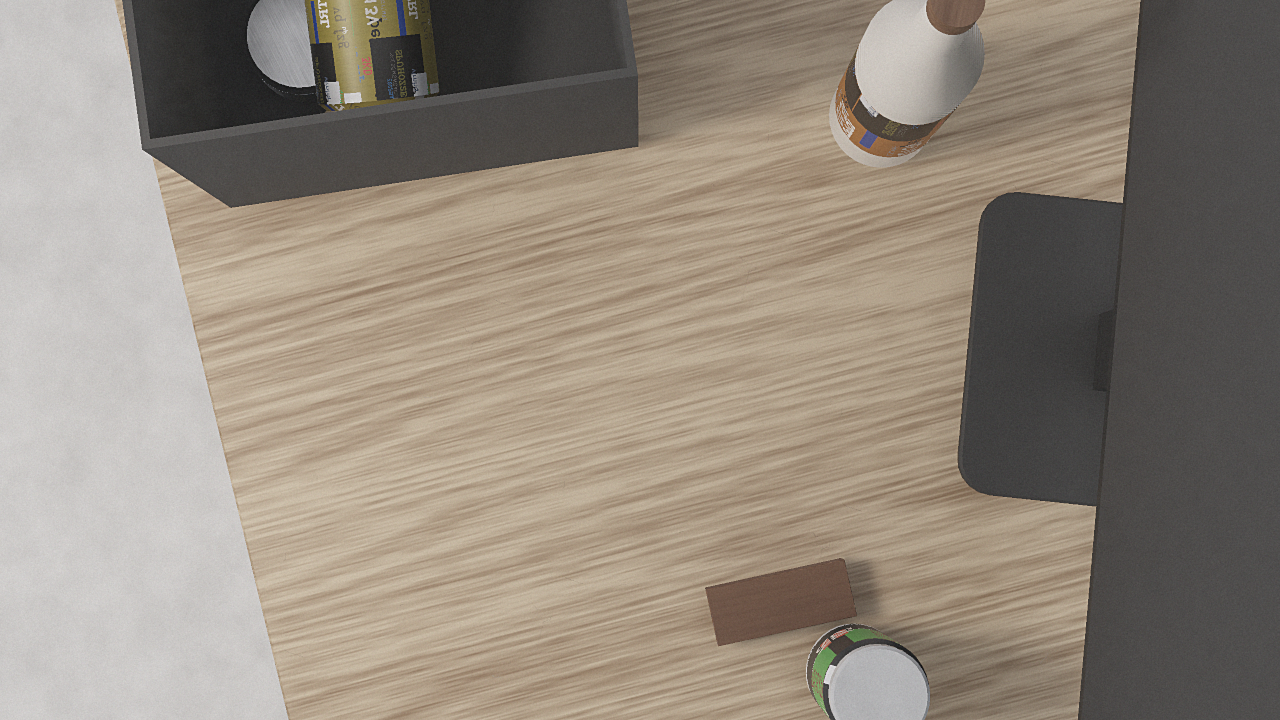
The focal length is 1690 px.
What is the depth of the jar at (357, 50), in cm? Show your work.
Physical size ≈ 8.2 cm
Edge pixels: (312, 56), (433, 41)
Apparent size = sqrt((433 - 312)^2 + (56 - 41)^2) = 122 px
Distance from the camera = focal length * physical size / apparent size = 1690 * 8.2 / 122 = 113.6 cm
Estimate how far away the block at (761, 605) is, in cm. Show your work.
Physical size ≈ 10.0 cm
Edge pixels: (711, 617), (850, 586)
Apparent size = sqrt((850 - 711)^2 + (617 - 586)^2) = 142 px
Distance from the camera = focal length * physical size / apparent size = 1690 * 10.0 / 142 = 119.0 cm
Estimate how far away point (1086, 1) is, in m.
1.242
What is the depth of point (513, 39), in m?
1.237
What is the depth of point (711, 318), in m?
1.226
